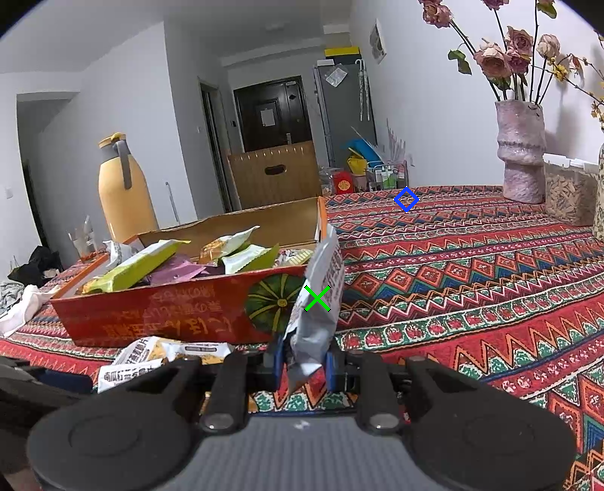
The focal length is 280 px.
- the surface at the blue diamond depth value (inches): 23.2
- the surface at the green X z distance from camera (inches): 4.3
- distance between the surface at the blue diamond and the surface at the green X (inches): 22.0
